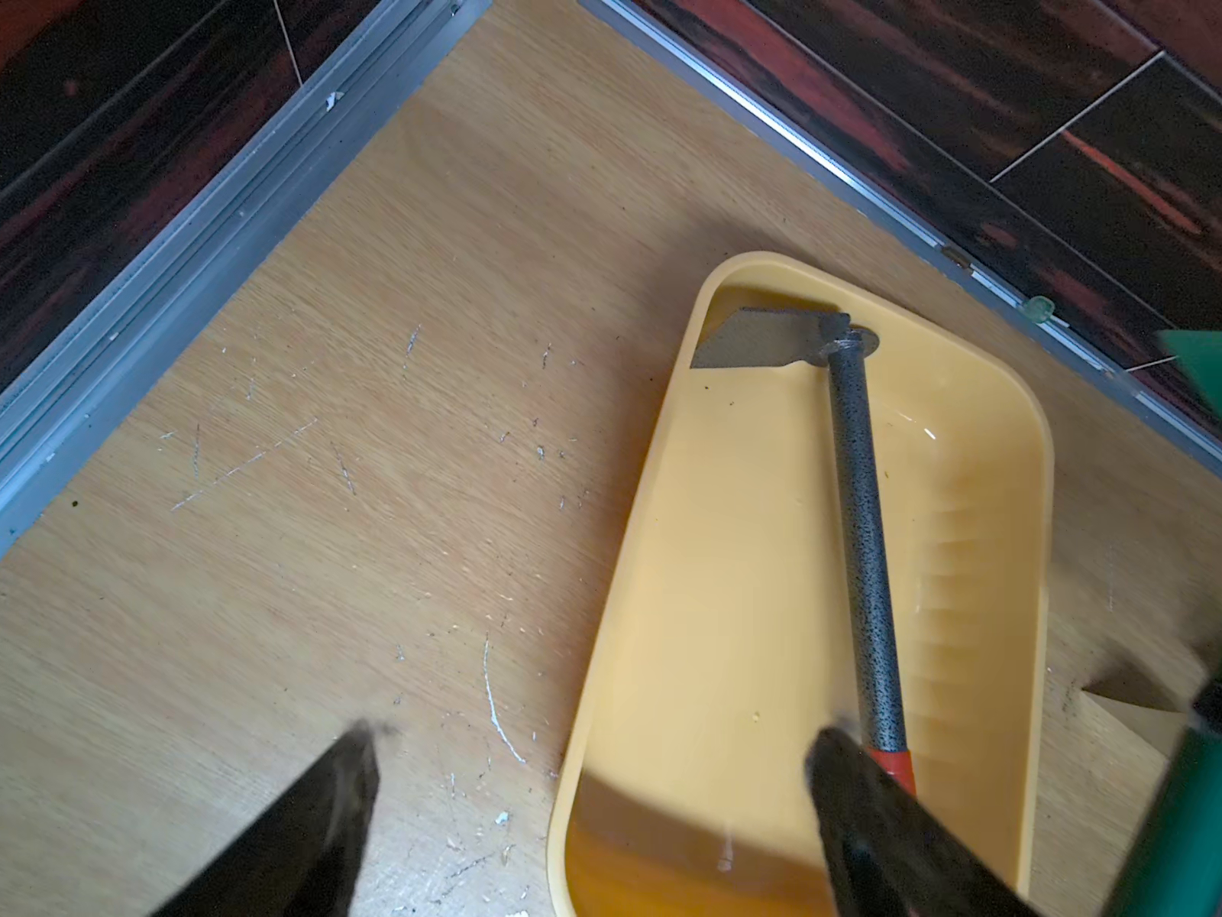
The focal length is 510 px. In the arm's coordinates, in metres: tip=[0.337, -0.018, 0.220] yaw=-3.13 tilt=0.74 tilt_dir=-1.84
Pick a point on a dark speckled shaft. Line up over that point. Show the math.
Dark speckled shaft: pixel (877, 666)
Going straight down, the gripper lands at: (489, 645)
Gap right in the image ≈ 0.210 m
Gap up in the image ≈ -0.010 m
Image right, in the arm's axes = (cos(yaw), sin(yaw)) = (cos(-3.13), sin(-3.13)) = (-1.000, -0.012)
Image up, in the arm's axes = (-sin(yaw), cos(yaw)) = (0.012, -1.000)
Move = gap right × image right + gap up × image up = 0.210 × (-1.000, -0.012) + (-0.010) × (0.012, -1.000) = (-0.210, 0.007) m
Target = tip + move = (0.337, -0.018) + (-0.210, 0.007) = (0.127, -0.011) m
Distance to move = √((-0.210)² + 0.007²) = 0.210 m
Already lined up (within 0.02 m)? 0.210 ≥ 0.02, so no
